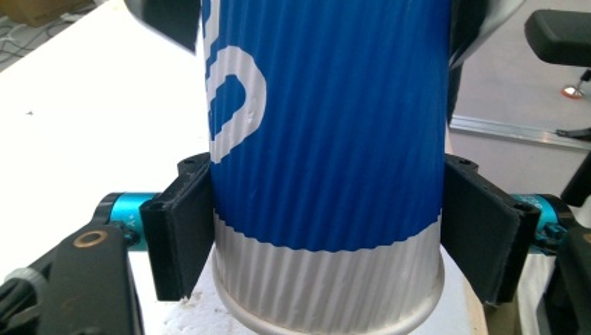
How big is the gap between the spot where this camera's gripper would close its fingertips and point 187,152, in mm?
203

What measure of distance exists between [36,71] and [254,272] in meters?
0.477

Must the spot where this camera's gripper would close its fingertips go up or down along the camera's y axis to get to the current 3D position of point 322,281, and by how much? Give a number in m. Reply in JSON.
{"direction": "down", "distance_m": 0.019}

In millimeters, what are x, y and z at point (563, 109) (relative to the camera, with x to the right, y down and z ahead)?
(1126, -241, 1260)

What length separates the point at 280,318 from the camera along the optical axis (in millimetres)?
73

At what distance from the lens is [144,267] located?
0.700 ft

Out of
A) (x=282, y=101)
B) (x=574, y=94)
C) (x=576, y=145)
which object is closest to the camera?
(x=282, y=101)

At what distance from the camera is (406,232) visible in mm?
69

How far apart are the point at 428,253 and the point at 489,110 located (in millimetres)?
1454

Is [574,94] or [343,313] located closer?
[343,313]

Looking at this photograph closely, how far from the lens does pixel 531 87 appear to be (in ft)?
4.472

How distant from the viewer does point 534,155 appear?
1.102m

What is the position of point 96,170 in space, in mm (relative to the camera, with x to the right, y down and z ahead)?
(-181, 4, 273)

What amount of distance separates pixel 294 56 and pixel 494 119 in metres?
1.443

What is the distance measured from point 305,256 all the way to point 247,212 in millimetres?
17

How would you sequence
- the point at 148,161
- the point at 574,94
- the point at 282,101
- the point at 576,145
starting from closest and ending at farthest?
1. the point at 282,101
2. the point at 148,161
3. the point at 576,145
4. the point at 574,94

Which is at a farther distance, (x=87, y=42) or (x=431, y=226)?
(x=87, y=42)

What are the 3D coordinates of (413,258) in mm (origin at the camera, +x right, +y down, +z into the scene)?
(28, 22, 72)

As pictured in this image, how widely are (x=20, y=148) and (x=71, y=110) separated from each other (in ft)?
0.202

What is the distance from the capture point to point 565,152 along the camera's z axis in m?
1.109

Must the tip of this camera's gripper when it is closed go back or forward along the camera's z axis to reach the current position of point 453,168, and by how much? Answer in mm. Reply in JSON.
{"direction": "back", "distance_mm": 28}

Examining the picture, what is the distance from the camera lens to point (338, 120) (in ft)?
0.197

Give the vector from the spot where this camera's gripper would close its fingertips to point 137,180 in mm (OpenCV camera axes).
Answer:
(-148, 5, 149)

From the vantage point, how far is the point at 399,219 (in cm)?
6.8

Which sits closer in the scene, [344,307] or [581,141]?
[344,307]

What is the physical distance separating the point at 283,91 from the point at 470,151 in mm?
1247

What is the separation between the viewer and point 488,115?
4.111ft
